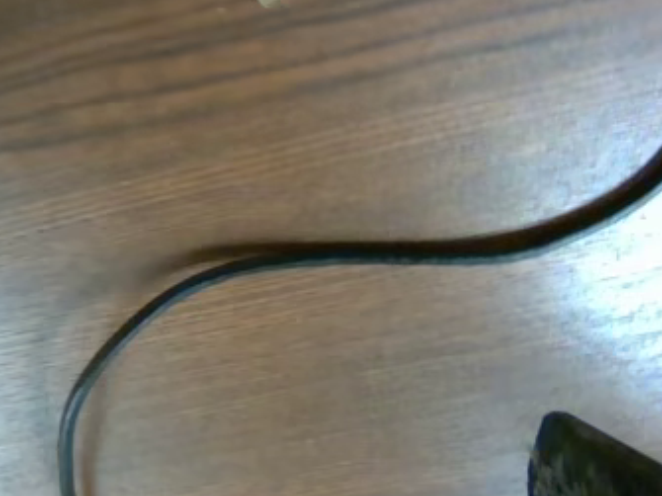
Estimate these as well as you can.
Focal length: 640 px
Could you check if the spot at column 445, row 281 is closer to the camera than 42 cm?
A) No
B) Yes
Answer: B
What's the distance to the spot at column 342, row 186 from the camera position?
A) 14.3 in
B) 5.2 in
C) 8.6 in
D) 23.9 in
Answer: C
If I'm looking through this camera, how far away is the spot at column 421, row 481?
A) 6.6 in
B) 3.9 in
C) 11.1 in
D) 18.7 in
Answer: C
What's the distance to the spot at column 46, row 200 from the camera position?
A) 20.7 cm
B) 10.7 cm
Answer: A
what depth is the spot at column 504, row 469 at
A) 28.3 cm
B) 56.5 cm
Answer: A
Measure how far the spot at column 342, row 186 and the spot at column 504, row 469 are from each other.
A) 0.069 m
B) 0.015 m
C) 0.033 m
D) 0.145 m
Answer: D
